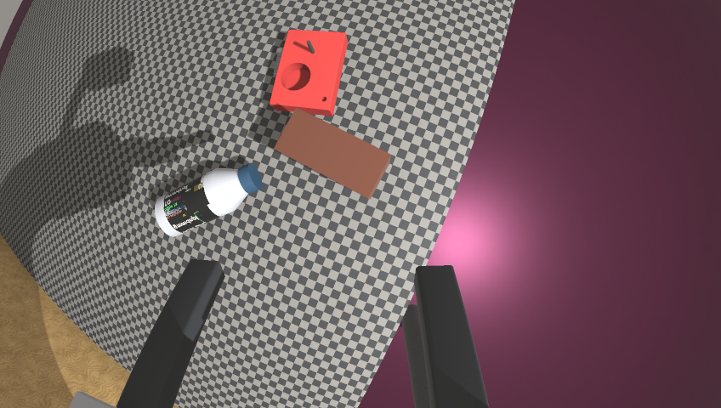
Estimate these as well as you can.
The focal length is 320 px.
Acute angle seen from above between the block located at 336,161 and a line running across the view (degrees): 28
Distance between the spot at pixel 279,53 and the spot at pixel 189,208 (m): 0.203
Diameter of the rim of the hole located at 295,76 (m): 0.033
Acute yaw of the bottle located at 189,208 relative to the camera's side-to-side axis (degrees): 21
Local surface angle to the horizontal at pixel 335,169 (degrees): 0
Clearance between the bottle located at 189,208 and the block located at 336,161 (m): 0.037
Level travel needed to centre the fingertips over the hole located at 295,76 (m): 0.175
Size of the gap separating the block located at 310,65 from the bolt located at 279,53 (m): 0.005
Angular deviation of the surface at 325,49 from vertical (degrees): 90
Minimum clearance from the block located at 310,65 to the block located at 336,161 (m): 0.010
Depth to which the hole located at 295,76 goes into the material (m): 0.019
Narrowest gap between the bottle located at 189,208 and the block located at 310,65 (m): 0.066
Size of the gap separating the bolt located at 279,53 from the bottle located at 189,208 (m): 0.110
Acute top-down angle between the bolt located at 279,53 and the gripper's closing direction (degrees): 83
